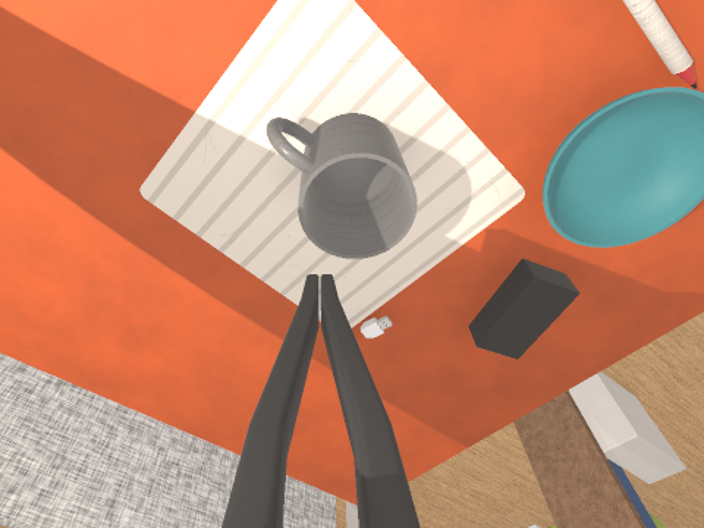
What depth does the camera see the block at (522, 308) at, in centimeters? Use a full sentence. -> Measured from the camera, the block at (522, 308) is 42.2 cm away.
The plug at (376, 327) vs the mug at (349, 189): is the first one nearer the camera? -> No.
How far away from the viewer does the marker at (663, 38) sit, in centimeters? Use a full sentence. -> The depth of the marker at (663, 38) is 31.5 cm.
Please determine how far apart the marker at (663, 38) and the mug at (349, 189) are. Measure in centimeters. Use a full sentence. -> Measured in 3D, the distance from the marker at (663, 38) to the mug at (349, 189) is 23.6 cm.
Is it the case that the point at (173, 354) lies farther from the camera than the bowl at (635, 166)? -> Yes.
